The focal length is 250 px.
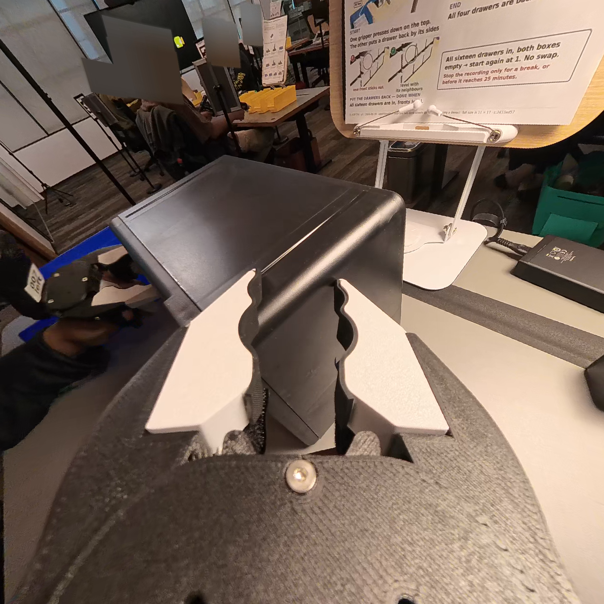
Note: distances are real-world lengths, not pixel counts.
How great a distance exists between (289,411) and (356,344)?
0.127m

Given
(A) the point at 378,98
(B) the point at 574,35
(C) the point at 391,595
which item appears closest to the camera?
(C) the point at 391,595

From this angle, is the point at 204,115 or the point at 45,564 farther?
the point at 204,115

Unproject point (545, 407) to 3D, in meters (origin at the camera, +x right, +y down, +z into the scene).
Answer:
(0.240, 0.104, 0.250)

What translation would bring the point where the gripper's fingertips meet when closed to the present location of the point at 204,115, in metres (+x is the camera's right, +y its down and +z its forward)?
(-0.701, -1.331, 1.680)

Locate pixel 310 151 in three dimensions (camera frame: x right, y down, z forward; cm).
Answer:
(7.9, -148.4, 249.7)

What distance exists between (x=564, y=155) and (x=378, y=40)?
5.372 feet

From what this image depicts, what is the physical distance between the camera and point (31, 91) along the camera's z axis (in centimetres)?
471.5

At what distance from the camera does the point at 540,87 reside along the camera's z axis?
249 mm

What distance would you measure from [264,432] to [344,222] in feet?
0.846

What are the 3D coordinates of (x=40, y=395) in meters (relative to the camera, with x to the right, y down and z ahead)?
(-0.399, 0.143, 0.387)

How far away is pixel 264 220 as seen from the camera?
19.1cm

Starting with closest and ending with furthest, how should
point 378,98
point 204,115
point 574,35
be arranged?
point 574,35, point 378,98, point 204,115

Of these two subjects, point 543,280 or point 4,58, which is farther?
point 4,58

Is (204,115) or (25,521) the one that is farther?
(204,115)

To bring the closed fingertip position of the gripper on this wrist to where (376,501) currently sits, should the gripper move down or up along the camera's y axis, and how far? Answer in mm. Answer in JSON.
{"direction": "down", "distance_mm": 52}

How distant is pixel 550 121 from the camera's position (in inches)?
10.06

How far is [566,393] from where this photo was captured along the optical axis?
25.3 centimetres

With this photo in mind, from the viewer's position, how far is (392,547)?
42 millimetres

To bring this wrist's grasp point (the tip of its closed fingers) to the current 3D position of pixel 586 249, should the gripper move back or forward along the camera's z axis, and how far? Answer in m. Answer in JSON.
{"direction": "forward", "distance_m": 0.163}

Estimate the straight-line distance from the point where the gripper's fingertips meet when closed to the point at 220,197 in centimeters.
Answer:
14.1

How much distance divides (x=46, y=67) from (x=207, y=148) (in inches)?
226.73

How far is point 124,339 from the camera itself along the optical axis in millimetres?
477

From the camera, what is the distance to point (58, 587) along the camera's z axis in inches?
1.55

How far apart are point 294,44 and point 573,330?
5860 millimetres

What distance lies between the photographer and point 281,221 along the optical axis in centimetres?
18.4

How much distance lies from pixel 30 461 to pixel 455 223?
71.5 centimetres
